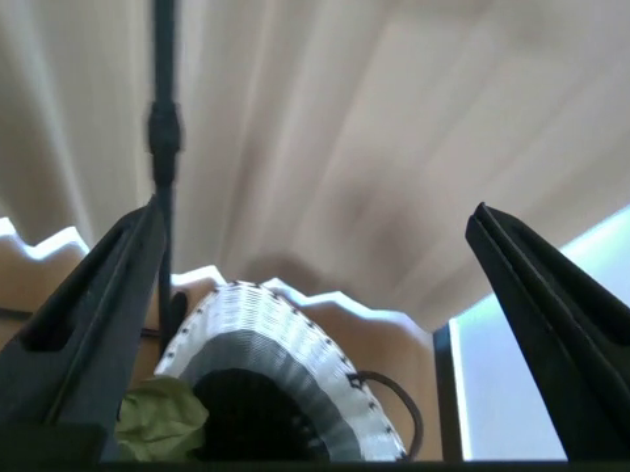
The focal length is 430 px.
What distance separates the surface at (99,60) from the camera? 532 mm
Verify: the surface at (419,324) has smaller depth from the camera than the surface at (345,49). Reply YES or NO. NO
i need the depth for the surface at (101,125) 633 mm
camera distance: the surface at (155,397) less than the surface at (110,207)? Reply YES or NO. YES
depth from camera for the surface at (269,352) 771 mm
